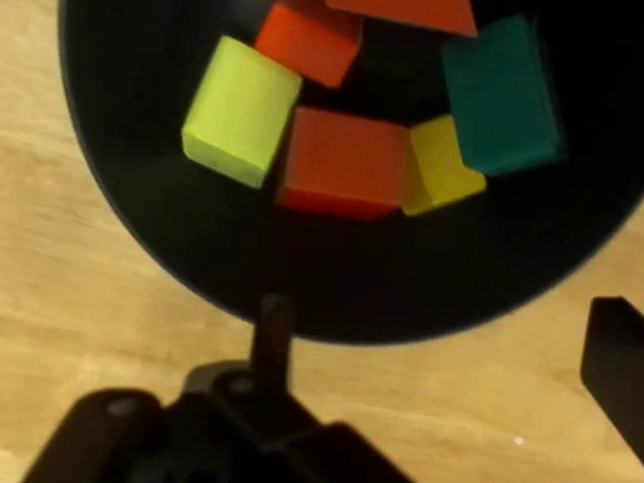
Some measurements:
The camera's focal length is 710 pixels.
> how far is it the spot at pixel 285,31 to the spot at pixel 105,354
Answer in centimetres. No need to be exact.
17
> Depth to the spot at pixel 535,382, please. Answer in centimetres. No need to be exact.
33
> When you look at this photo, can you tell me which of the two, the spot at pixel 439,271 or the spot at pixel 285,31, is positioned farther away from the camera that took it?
spot at pixel 439,271
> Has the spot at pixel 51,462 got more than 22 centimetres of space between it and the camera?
No
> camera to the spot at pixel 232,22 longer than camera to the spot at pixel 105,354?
No
